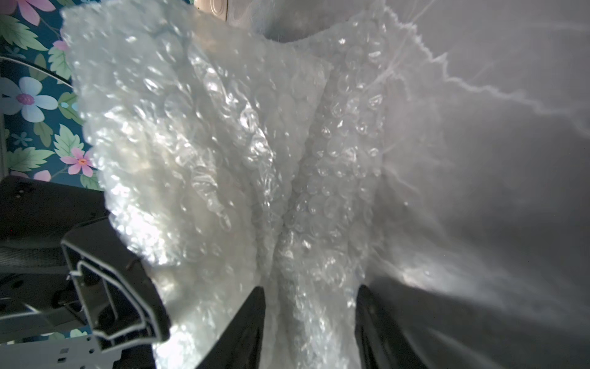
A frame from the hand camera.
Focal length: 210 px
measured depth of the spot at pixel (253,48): 90 millimetres
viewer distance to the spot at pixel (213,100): 86 millimetres
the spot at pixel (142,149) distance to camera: 79 millimetres
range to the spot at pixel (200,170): 87 millimetres
